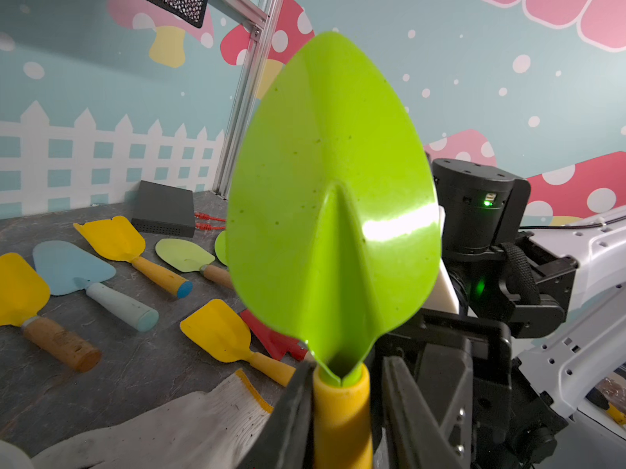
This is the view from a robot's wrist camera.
Operator: Always grabbing the rightmost remaining item in view, which of the green shovel or the soiled white glove gets picked second?
Robot: the soiled white glove
Operator: If you push the soiled white glove sideways from its left side, as seen from the camera, does it move toward the gripper or away from the gripper?
Robot: toward the gripper
